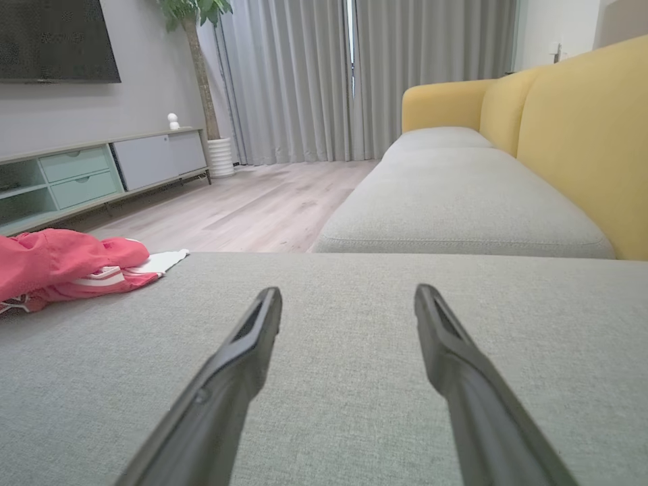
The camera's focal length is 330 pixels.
[request] How far is the surface at (x=332, y=328) from me, looking through this camera (cm)?
[reply] Close to 29.3cm.
[request] How far away from the viewer does the low cabinet located at (x=46, y=181) sit (cm)?
[reply] It's roughly 187.8cm from the lens.
[request] Who's closer to the camera, the surface at (x=640, y=408) or the surface at (x=391, y=88)?
[reply] The surface at (x=640, y=408), I think.
